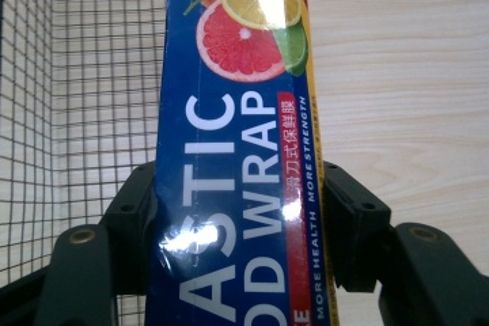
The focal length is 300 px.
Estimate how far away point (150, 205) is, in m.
0.081
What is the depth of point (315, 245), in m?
0.077
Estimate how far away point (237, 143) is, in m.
0.086
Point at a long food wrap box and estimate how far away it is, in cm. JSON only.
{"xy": [239, 270], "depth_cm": 7.6}
